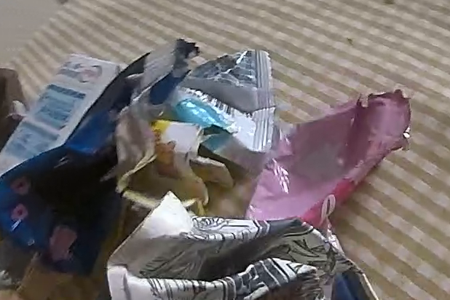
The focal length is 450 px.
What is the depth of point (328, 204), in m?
0.17
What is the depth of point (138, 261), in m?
0.13
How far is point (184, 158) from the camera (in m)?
0.20
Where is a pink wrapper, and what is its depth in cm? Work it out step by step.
Location: (322, 161)
Endpoints: (296, 126), (356, 186)
Span in pixels = √((356 - 296)² + (186 - 126)²) = 85 px
True span ≈ 3.5 cm
Depth = focal length × true span / span in pixels = 450 × 3.5 / 85 = 18.5 cm
